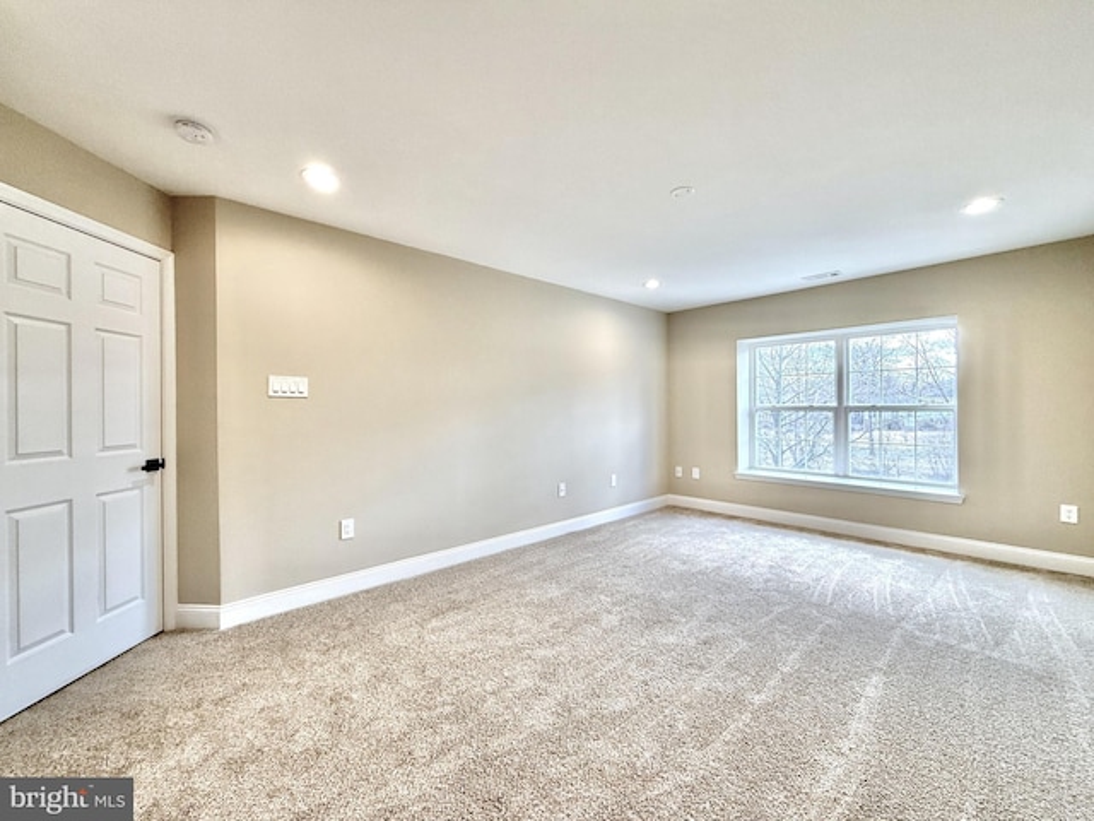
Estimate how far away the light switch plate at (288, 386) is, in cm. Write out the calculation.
Endpoints: (267, 386), (309, 387)
True size ≈ 24.7 cm
Size in pixels = √((309 − 267)² + (387 − 386)²) = 42 px
Focal length ≈ 460 px
Distance = focal length × true size ÷ size in pixels = 460 × 24.7 ÷ 42 = 270.5 cm
